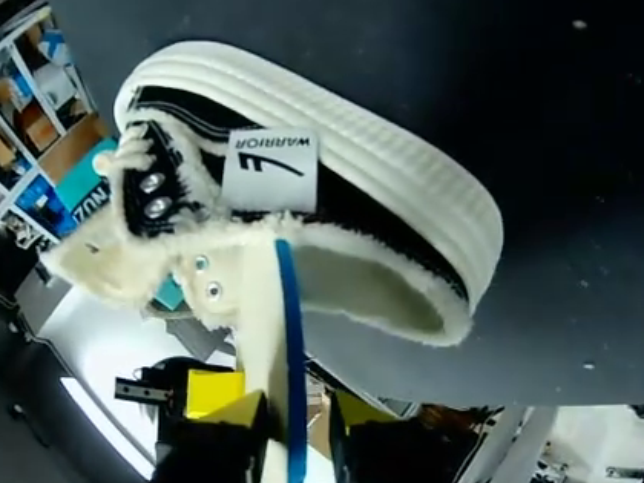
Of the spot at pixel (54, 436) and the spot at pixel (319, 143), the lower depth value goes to the spot at pixel (319, 143).
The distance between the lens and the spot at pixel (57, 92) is 1.56 m.
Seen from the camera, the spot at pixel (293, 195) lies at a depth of 0.11 m.
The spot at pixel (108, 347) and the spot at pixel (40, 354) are 0.96 m apart.
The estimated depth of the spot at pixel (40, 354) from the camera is 2.50 m.
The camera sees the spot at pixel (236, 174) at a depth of 0.12 m.
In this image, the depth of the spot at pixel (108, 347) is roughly 2.90 m.
